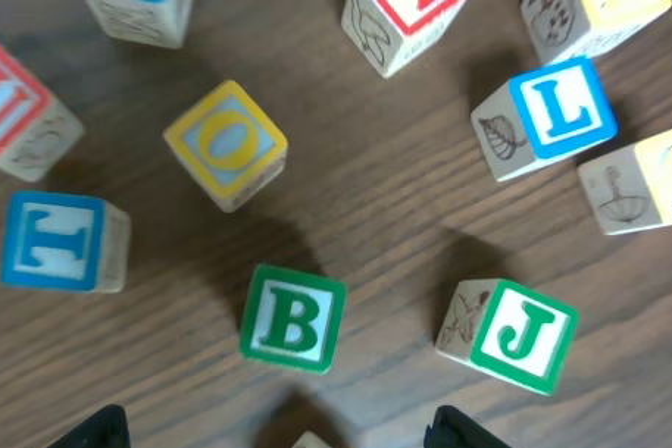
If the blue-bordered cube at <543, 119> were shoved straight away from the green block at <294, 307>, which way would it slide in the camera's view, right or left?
right
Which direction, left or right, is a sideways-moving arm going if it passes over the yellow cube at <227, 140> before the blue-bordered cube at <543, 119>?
right
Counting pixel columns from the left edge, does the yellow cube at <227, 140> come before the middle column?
yes
